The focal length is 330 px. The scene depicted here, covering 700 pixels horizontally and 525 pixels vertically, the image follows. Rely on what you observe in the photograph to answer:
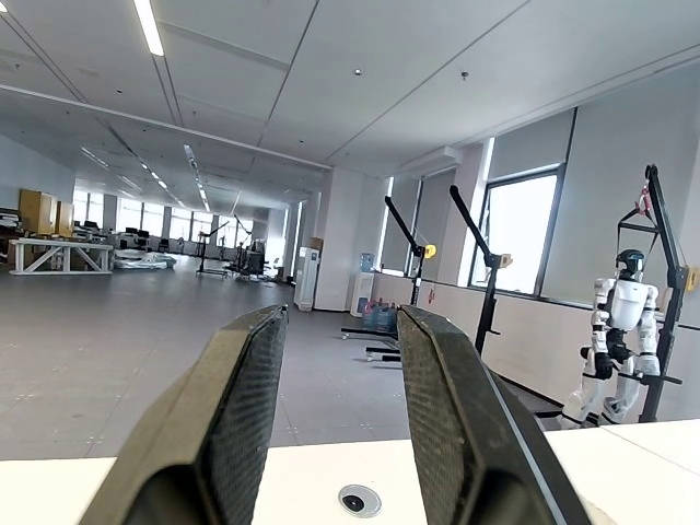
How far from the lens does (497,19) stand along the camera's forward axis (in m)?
2.239

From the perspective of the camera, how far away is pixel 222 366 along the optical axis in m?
0.066

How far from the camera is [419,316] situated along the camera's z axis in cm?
8.3

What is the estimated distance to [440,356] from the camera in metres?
0.068

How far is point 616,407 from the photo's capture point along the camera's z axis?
1857 mm

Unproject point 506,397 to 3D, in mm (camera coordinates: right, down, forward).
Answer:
(30, 21, 63)

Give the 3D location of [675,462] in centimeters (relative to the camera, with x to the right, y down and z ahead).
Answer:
(64.0, 34.6, 64.2)

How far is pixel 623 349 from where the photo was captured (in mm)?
1791

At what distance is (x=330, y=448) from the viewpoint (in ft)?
1.682

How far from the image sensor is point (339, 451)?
0.510 meters

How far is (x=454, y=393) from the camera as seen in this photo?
63 millimetres
